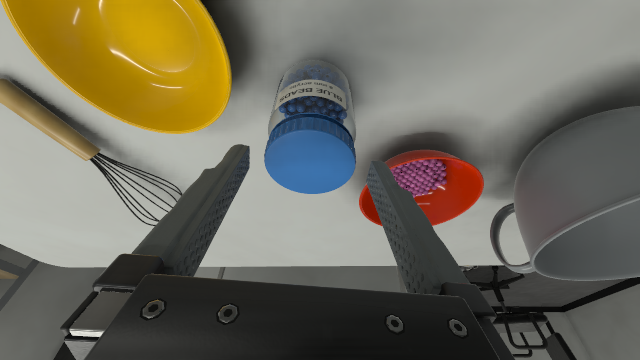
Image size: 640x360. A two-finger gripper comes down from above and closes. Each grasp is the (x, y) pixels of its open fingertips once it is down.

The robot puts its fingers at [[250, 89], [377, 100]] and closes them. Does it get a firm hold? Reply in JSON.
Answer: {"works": false, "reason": "slips"}

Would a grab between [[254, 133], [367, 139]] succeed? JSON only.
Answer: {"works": true}

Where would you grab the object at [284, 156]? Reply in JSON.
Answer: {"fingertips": [[256, 132], [365, 141]]}

